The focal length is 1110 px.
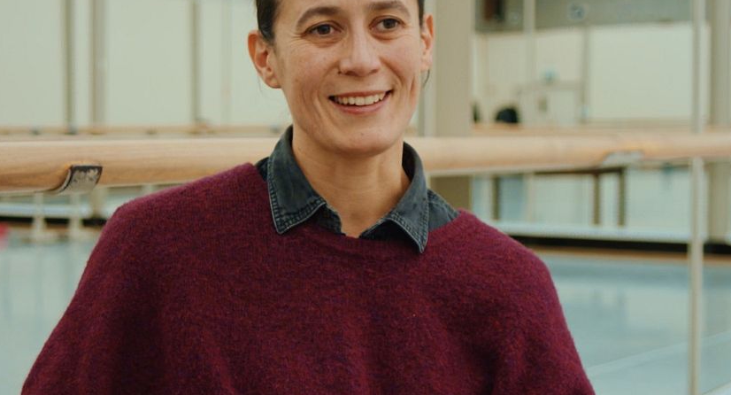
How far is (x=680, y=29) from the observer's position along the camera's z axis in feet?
43.4

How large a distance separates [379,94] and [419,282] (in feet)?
0.72

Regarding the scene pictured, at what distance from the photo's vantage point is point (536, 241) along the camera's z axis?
8.71 meters

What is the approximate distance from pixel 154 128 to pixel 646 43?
9.36m

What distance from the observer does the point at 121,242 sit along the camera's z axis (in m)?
1.19

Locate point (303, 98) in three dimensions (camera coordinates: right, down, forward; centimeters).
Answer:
(-7, -11, 128)

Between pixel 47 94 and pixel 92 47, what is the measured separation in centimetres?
115

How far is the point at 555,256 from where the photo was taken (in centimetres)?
791

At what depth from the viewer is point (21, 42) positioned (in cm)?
439

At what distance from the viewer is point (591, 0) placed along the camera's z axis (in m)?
13.9

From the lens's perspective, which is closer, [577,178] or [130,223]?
[130,223]

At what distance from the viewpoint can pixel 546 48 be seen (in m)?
12.7

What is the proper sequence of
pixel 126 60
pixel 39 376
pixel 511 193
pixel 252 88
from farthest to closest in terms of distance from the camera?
pixel 511 193
pixel 126 60
pixel 252 88
pixel 39 376

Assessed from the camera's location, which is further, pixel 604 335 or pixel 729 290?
pixel 729 290

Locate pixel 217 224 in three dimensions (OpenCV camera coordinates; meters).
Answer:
(-0.16, 0.03, 1.22)

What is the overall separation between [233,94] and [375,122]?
664cm

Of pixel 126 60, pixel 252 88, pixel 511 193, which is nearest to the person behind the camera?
pixel 252 88

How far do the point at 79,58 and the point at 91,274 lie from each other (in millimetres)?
4408

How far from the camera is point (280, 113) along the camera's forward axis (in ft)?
5.10

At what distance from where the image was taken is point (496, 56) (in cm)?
1227

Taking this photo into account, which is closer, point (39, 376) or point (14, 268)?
point (39, 376)

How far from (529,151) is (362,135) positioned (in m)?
1.10

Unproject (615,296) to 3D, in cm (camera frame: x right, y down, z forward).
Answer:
(131, 52, 582)
